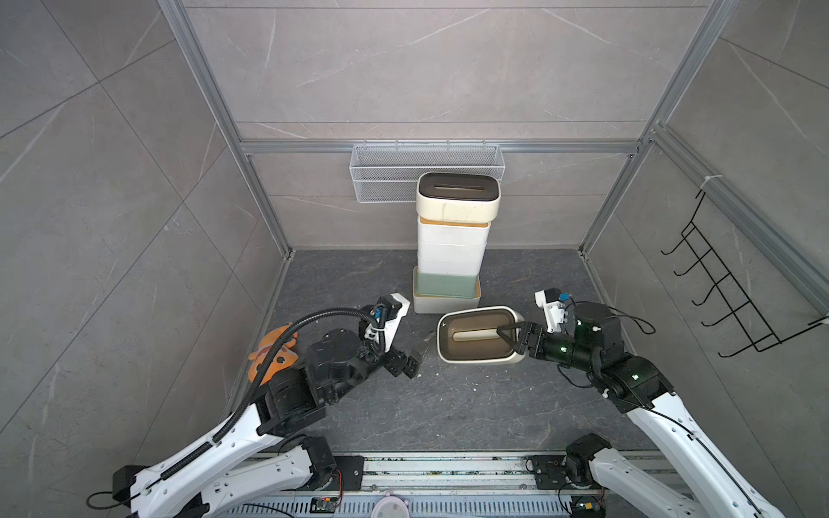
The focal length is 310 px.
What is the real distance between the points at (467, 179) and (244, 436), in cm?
67.4
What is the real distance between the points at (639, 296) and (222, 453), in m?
1.13
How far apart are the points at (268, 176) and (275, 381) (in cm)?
79.7
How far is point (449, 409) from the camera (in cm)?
84.7
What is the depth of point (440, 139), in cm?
93.0
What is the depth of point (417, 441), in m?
0.80
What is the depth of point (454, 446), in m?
0.79
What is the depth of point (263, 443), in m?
0.42
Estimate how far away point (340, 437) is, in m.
0.81
